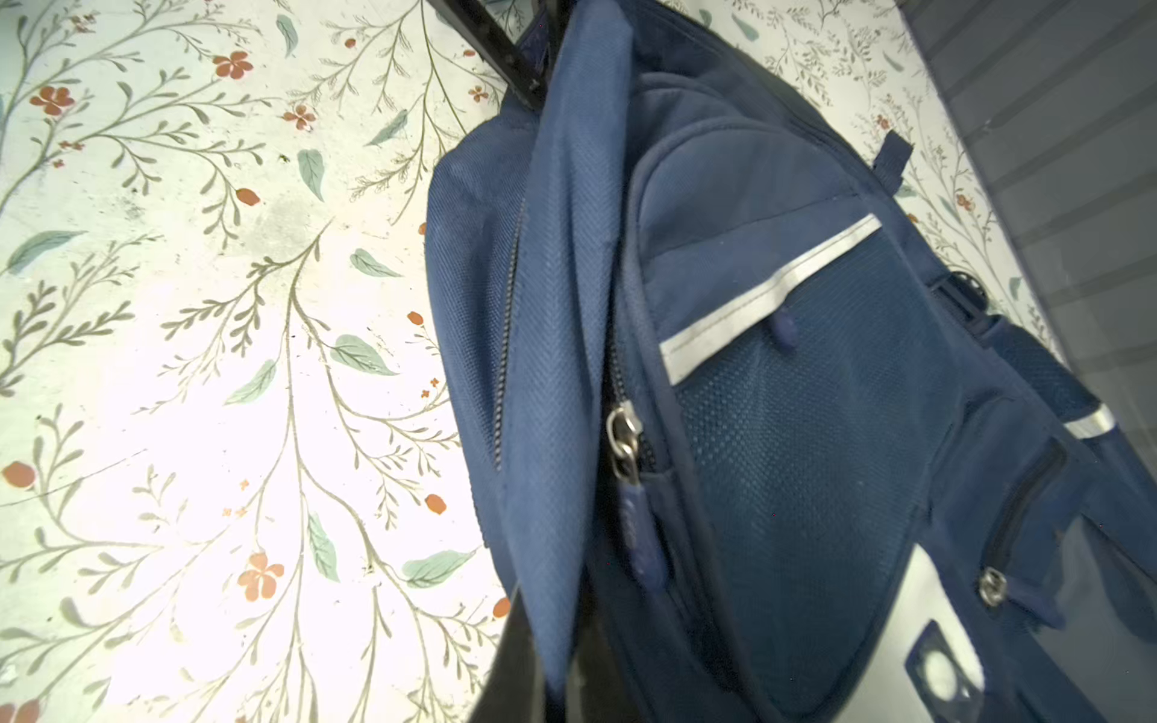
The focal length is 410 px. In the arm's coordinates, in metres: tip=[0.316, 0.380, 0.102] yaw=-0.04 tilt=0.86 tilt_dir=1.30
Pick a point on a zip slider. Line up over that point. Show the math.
Zip slider: at (624, 428)
Where the gripper would land: (502, 555)
Gap right in the image ≈ 0.018 m
Gap up in the image ≈ 0.034 m
Image right, in the arm's axes = (cos(yaw), sin(yaw)) = (cos(-0.04), sin(-0.04)) = (0.999, -0.040)
Image up, in the arm's axes = (-sin(yaw), cos(yaw)) = (0.040, 0.999)
Move = gap right × image right + gap up × image up = 0.018 × (0.999, -0.040) + 0.034 × (0.040, 0.999) = (0.019, 0.033) m
Goal = tip + move = (0.316, 0.380) + (0.019, 0.033) = (0.335, 0.413) m
Distance to move = √(0.019² + 0.033²) = 0.038 m
Lined up to begin with (within 0.02 m)? 0.038 ≥ 0.02, so no
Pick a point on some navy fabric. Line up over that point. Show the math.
Navy fabric: at (865, 432)
Where the gripper would land: (502, 555)
Gap right in the image ≈ 0.136 m
Gap up in the image ≈ 0.042 m
Image right, in the arm's axes = (cos(yaw), sin(yaw)) = (cos(-0.04), sin(-0.04)) = (0.999, -0.040)
Image up, in the arm's axes = (-sin(yaw), cos(yaw)) = (0.040, 0.999)
Move = gap right × image right + gap up × image up = 0.136 × (0.999, -0.040) + 0.042 × (0.040, 0.999) = (0.138, 0.037) m
Goal = tip + move = (0.316, 0.380) + (0.138, 0.037) = (0.454, 0.417) m
Distance to move = √(0.138² + 0.037²) = 0.143 m
Lined up to begin with (within 0.02 m)? 0.143 ≥ 0.02, so no
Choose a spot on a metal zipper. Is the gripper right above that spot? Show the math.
Metal zipper: at (998, 550)
Where the gripper would land: (502, 555)
Gap right in the image ≈ 0.223 m
Gap up in the image ≈ -0.001 m
Image right, in the arm's axes = (cos(yaw), sin(yaw)) = (cos(-0.04), sin(-0.04)) = (0.999, -0.040)
Image up, in the arm's axes = (-sin(yaw), cos(yaw)) = (0.040, 0.999)
Move = gap right × image right + gap up × image up = 0.223 × (0.999, -0.040) + (-0.001) × (0.040, 0.999) = (0.223, -0.010) m
Goal = tip + move = (0.316, 0.380) + (0.223, -0.010) = (0.539, 0.370) m
Distance to move = √(0.223² + (-0.010)²) = 0.223 m
Lined up (within 0.02 m)? 0.223 ≥ 0.02, so no
